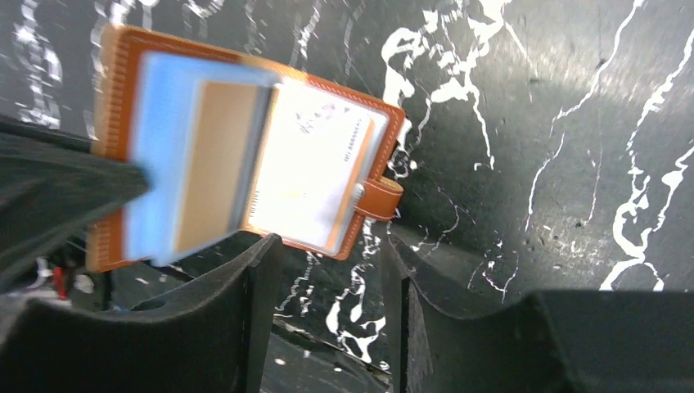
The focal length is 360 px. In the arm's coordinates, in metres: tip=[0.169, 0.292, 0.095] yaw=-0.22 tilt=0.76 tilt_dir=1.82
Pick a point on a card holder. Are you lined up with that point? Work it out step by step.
Card holder: pixel (287, 102)
Where the gripper would land if lowered vertically: (369, 214)
Error right in the picture ≈ -0.033 m
Error up in the picture ≈ 0.058 m
Picture right, in the arm's axes = (cos(yaw), sin(yaw)) = (cos(-0.22), sin(-0.22)) = (0.976, -0.218)
Picture up, in the arm's axes = (-sin(yaw), cos(yaw)) = (0.218, 0.976)
Move = error right × picture right + error up × picture up = -0.033 × (0.976, -0.218) + 0.058 × (0.218, 0.976) = (-0.020, 0.064) m
New position = tip + move = (0.169, 0.292) + (-0.020, 0.064) = (0.149, 0.356) m
Length of the move = √((-0.020)² + 0.064²) = 0.067 m
Lined up (within 0.02 m)? 0.067 ≥ 0.02, so no
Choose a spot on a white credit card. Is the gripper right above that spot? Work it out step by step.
White credit card: pixel (322, 126)
Where the gripper would land if lowered vertically: (369, 214)
Error right in the picture ≈ -0.019 m
Error up in the picture ≈ 0.047 m
Picture right, in the arm's axes = (cos(yaw), sin(yaw)) = (cos(-0.22), sin(-0.22)) = (0.976, -0.218)
Picture up, in the arm's axes = (-sin(yaw), cos(yaw)) = (0.218, 0.976)
Move = error right × picture right + error up × picture up = -0.019 × (0.976, -0.218) + 0.047 × (0.218, 0.976) = (-0.008, 0.050) m
New position = tip + move = (0.169, 0.292) + (-0.008, 0.050) = (0.161, 0.342) m
Length of the move = √((-0.008)² + 0.050²) = 0.051 m
Lined up (within 0.02 m)? 0.051 ≥ 0.02, so no
